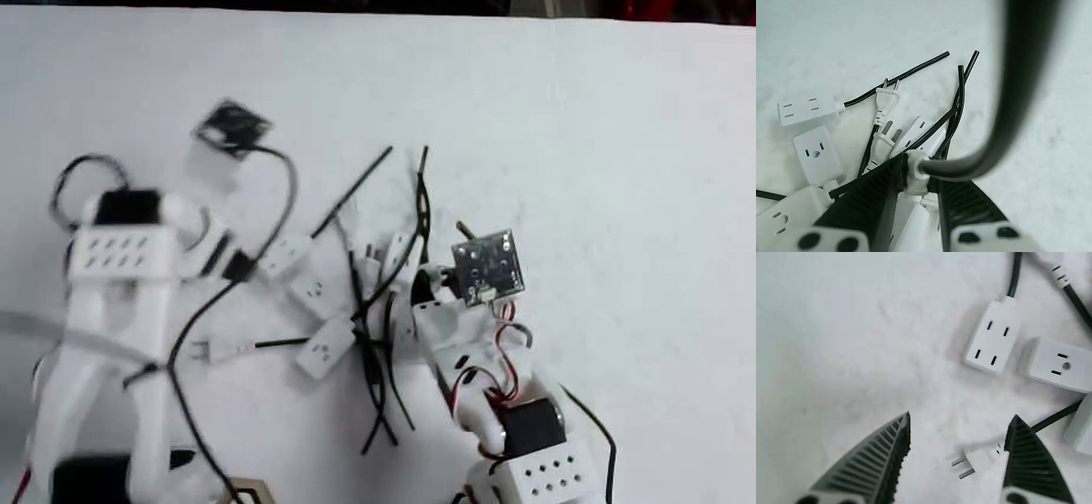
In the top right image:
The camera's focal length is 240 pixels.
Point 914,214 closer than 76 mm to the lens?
No

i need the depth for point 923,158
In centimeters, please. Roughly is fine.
Approx. 12 cm

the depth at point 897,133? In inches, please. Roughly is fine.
Approx. 9 in

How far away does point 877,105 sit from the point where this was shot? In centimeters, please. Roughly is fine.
Approx. 24 cm

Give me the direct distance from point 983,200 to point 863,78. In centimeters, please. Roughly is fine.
Approx. 21 cm

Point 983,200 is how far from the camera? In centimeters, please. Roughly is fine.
Approx. 9 cm

